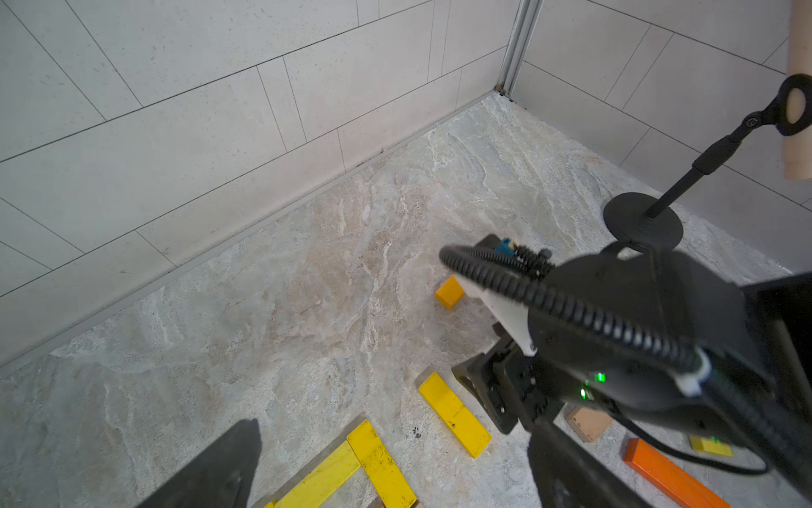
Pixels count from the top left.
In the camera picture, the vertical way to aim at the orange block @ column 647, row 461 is down.
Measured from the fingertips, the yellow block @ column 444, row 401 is 26.7 centimetres away.
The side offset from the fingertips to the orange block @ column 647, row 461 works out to 28.1 centimetres right.
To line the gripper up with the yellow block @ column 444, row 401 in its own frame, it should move 5.9 centimetres right and 19.7 centimetres down.
